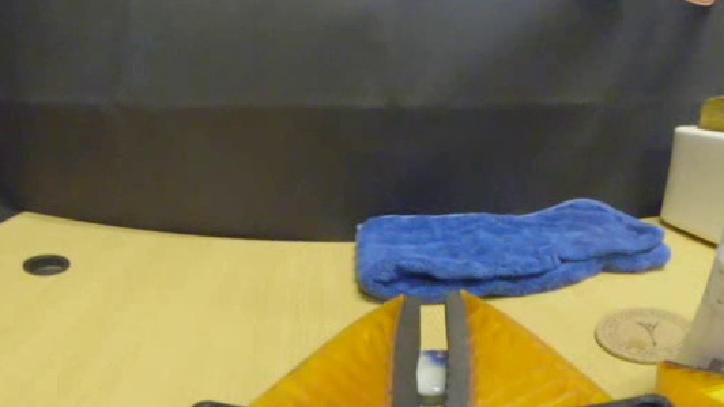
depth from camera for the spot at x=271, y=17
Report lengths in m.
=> About 0.483 meters from the camera.
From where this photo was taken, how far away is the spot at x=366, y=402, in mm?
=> About 91 millimeters.
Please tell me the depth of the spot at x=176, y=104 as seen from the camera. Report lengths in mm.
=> The spot at x=176, y=104 sits about 512 millimeters away.
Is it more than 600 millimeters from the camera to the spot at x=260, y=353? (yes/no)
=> no
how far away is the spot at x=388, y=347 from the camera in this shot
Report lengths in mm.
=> About 118 millimeters.
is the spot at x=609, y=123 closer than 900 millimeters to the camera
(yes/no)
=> yes
